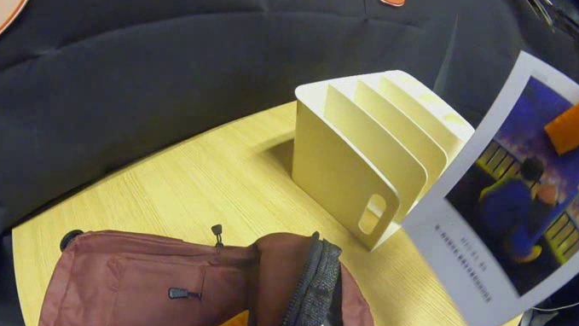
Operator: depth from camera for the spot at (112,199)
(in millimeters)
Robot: Estimated at 437 millimeters.
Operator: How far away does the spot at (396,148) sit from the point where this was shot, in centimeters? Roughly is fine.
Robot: That's 40 centimeters.
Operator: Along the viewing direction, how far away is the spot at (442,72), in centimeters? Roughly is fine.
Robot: Roughly 113 centimeters from the viewpoint.
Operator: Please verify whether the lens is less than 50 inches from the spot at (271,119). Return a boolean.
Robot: True
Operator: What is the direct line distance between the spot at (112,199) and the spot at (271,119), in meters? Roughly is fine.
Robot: My estimate is 0.43 meters.
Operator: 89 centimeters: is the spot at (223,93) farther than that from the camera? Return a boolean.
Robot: False
